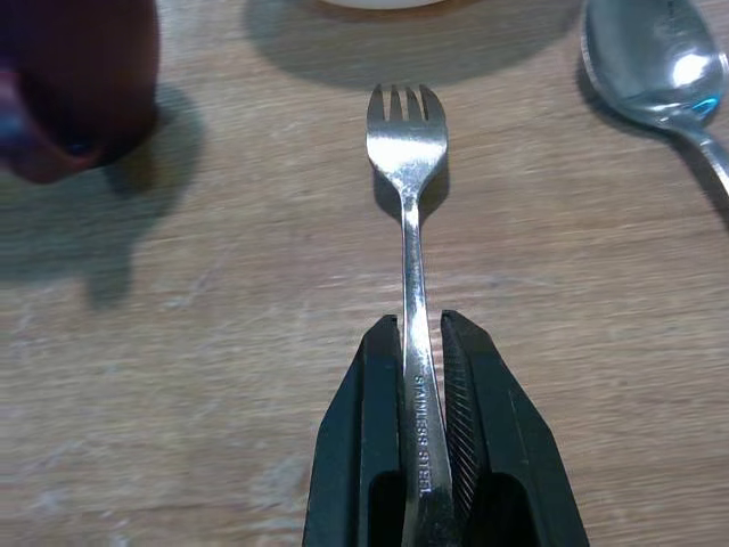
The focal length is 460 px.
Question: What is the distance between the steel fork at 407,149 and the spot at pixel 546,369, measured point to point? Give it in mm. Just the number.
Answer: 73

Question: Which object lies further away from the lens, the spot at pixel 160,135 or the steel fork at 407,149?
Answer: spot at pixel 160,135

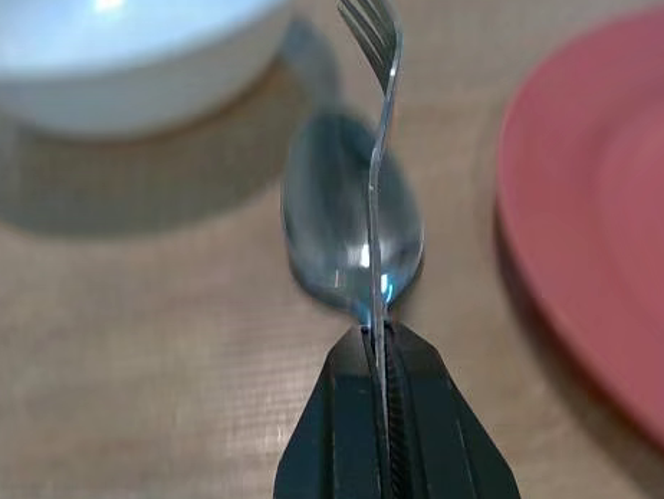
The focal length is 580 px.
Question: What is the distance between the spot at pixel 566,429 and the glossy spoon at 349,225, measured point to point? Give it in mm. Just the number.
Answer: 69

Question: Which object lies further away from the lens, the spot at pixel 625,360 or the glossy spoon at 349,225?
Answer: glossy spoon at 349,225

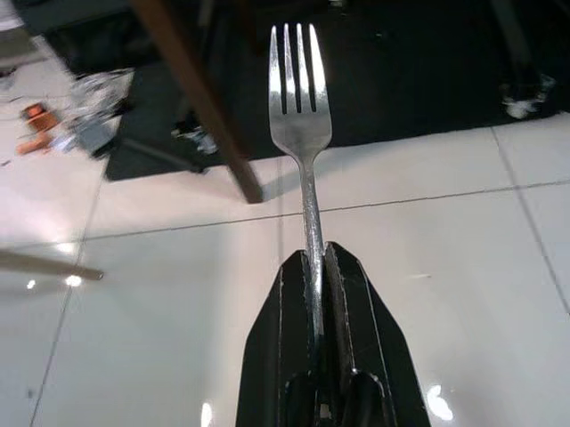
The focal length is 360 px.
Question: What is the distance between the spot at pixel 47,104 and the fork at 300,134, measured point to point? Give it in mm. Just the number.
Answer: 1472

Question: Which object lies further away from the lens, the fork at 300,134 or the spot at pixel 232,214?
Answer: spot at pixel 232,214

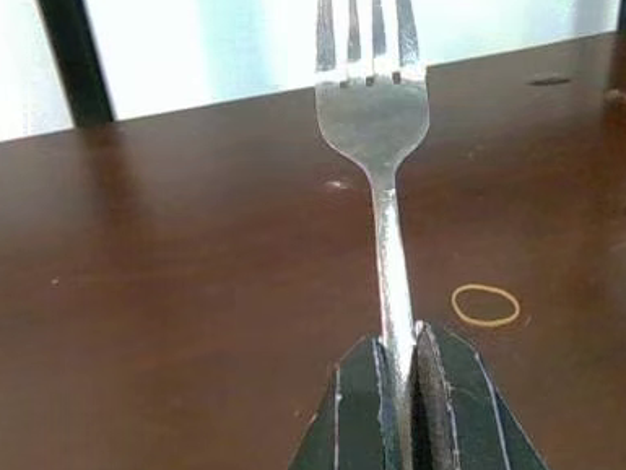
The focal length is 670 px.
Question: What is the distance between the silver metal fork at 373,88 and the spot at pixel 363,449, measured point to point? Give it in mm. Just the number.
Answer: 87

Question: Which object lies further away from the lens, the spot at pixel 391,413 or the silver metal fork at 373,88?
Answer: silver metal fork at 373,88

